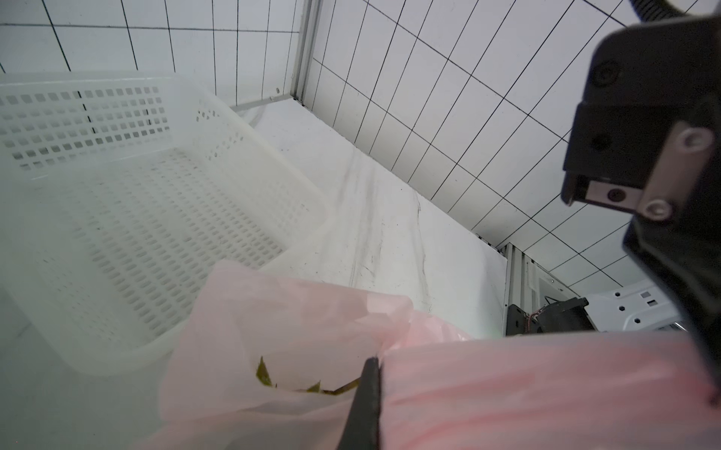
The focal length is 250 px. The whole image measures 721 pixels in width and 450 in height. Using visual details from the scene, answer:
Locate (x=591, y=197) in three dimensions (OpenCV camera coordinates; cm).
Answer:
(9.9, -1.2, 11.5)

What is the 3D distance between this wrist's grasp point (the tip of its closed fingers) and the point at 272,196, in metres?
0.335

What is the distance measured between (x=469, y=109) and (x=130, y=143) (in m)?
0.613

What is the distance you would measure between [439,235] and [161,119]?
0.540m

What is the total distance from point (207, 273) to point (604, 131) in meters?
0.383

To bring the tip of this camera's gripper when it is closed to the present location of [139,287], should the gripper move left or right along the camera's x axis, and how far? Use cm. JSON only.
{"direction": "left", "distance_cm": 25.9}

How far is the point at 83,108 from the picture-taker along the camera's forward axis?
1.031 ft

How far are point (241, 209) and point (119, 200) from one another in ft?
0.463

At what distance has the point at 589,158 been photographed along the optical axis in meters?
0.106

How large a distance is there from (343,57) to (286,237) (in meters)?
0.482

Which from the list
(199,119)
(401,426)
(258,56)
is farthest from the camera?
(258,56)

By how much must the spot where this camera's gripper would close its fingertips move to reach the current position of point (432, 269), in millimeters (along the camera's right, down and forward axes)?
(117, 30, 406)

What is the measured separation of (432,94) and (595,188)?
54.0 centimetres

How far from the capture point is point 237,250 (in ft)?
1.152

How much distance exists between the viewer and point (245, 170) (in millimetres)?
387

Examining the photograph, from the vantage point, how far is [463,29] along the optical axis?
49.9 centimetres

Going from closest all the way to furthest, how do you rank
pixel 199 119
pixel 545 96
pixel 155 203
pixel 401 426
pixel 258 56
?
pixel 401 426
pixel 155 203
pixel 199 119
pixel 545 96
pixel 258 56

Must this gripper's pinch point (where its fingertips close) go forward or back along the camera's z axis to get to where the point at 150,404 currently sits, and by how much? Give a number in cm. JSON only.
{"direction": "forward", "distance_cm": 14.1}

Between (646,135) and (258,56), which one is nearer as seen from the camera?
(646,135)

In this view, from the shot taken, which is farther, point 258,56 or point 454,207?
point 454,207

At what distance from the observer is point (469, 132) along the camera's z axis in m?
0.583

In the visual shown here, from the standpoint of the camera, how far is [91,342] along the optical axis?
0.177 metres

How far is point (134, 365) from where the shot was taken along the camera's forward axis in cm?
17.5

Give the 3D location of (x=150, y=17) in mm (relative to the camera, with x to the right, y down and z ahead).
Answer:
(-324, -284, 367)

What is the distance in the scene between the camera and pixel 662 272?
0.262 ft

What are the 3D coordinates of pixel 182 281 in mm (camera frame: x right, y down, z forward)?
(-228, 61, 301)
